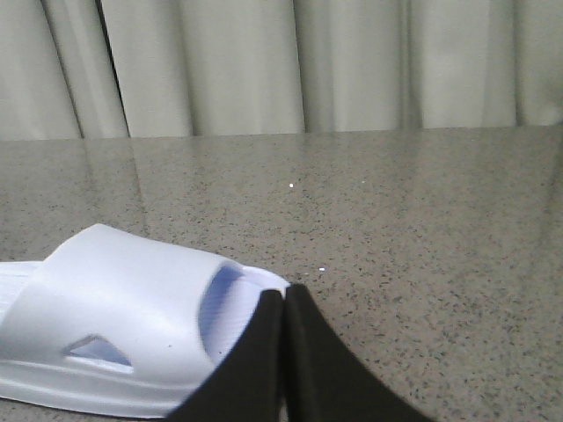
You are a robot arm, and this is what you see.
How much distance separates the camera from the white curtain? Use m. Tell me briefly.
0.624 meters from the camera.
